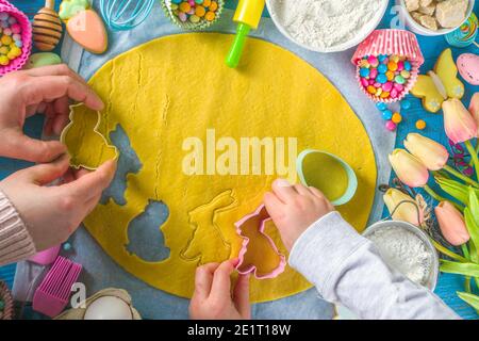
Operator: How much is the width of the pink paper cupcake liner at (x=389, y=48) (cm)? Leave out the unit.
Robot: 7.2
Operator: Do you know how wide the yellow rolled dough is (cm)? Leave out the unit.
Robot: 28.7
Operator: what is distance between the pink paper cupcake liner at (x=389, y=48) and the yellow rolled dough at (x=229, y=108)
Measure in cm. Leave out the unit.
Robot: 16.6
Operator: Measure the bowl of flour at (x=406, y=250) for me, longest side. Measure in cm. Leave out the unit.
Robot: 8.1
